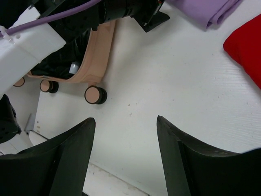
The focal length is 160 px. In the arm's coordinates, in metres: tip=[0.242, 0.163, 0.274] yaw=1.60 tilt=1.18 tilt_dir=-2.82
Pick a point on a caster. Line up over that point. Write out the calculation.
Caster: pixel (96, 95)
Spot straight below the gripper: (196, 127)
Offset right in the image ≈ -0.256 m
Offset up in the image ≈ 0.101 m
Image right, in the arm's axes = (cos(yaw), sin(yaw)) = (cos(1.60), sin(1.60)) = (-0.029, 1.000)
Image up, in the arm's axes = (-sin(yaw), cos(yaw)) = (-1.000, -0.029)
Move = offset right · image right + offset up · image up = -0.256 · (-0.029, 1.000) + 0.101 · (-1.000, -0.029) = (-0.094, -0.259) m
Target = tip + move = (0.242, 0.163) + (-0.094, -0.259) = (0.148, -0.096) m
Length of the move = √((-0.094)² + (-0.259)²) = 0.276 m
Lined up before the move (within 0.02 m)? 0.276 ≥ 0.02, so no
